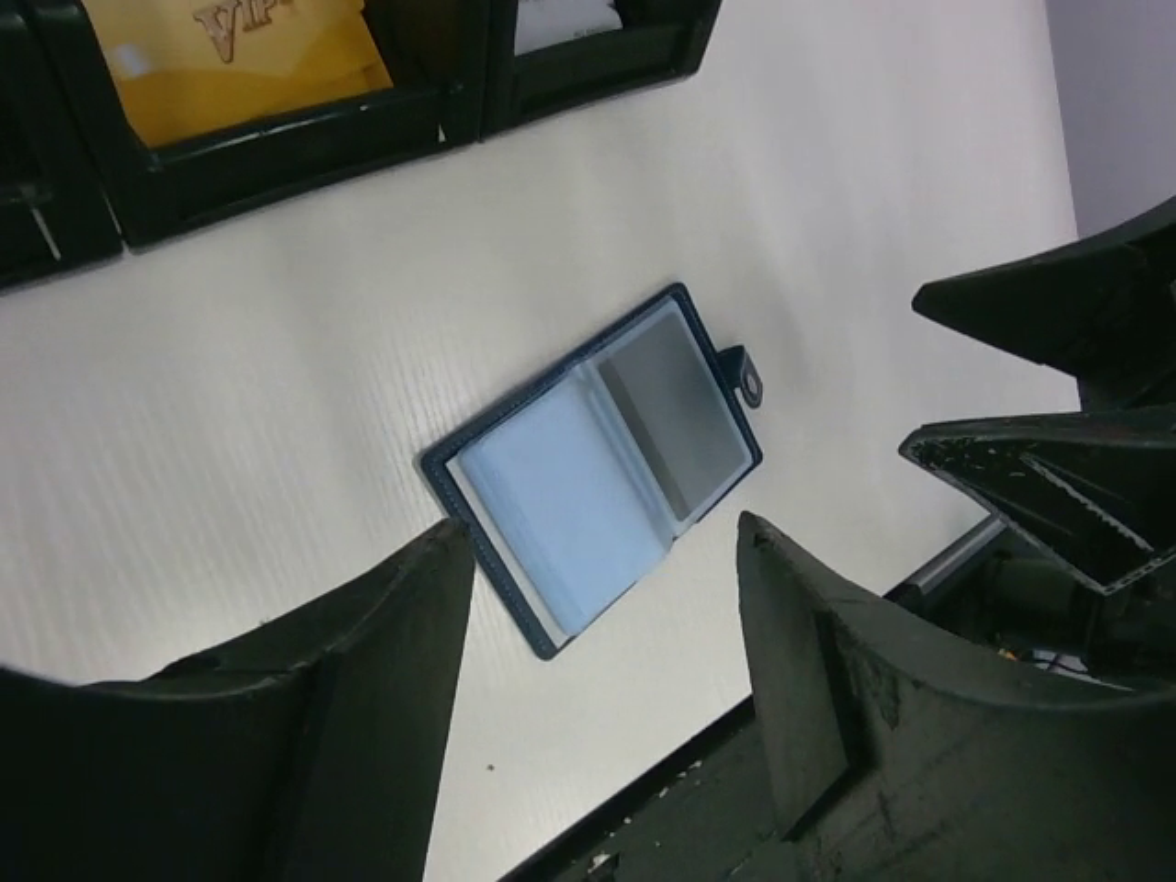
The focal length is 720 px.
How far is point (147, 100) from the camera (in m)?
0.212
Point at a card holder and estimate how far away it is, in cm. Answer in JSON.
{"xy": [577, 478], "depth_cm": 30.6}
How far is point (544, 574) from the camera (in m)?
0.299
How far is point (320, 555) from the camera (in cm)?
25.4
